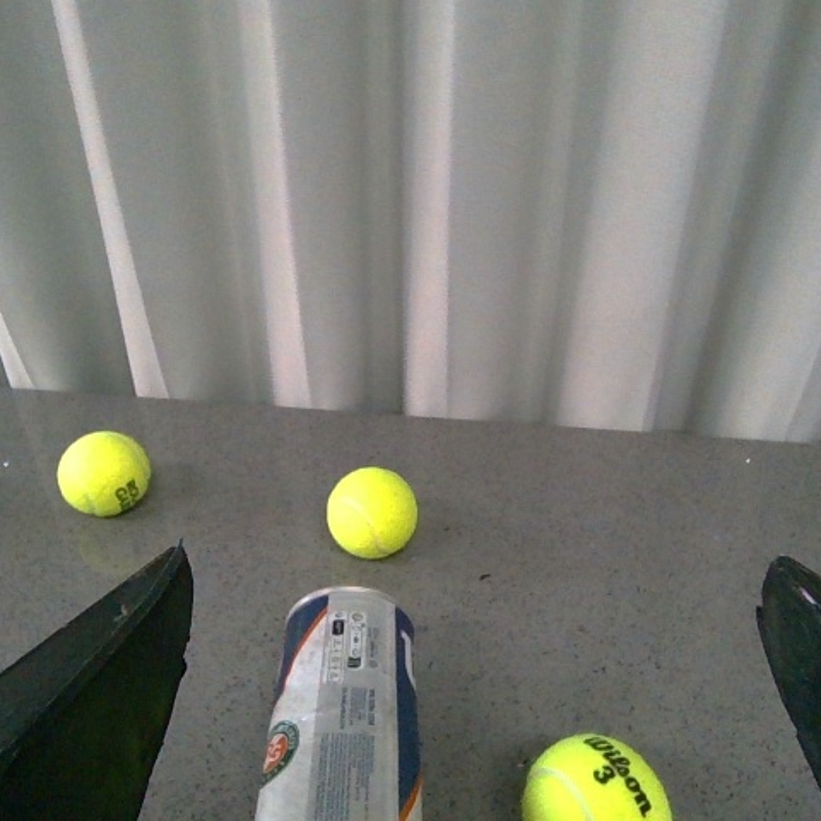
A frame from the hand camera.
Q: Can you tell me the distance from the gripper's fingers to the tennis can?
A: approx 0.244 m
